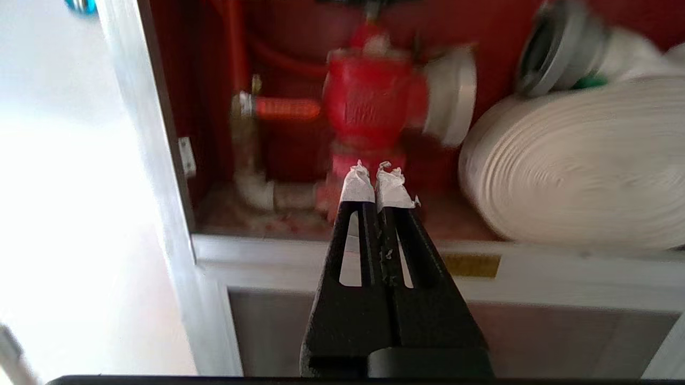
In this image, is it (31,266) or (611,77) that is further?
(31,266)

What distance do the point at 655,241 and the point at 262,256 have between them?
0.450m

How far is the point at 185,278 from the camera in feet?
1.432

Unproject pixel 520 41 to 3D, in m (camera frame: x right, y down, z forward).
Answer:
(0.217, -0.186, 0.423)

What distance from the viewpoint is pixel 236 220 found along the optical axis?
44.8 cm

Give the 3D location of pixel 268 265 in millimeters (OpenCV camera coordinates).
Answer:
(-91, 87, 414)

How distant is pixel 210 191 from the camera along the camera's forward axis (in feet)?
1.609

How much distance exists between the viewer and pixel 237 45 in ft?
1.281

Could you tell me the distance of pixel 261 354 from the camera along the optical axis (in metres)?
0.493

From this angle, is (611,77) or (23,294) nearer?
(611,77)

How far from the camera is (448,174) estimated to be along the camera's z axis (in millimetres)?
516

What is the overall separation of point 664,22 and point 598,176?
204mm

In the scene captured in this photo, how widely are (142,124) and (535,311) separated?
1.617 ft

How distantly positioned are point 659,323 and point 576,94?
0.305m

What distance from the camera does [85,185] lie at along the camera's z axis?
2.117 feet

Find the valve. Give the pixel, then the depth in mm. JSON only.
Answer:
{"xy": [370, 102], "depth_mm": 359}

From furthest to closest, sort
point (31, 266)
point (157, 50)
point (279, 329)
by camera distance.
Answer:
point (31, 266) → point (279, 329) → point (157, 50)

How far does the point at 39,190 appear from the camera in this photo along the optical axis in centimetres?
65.8
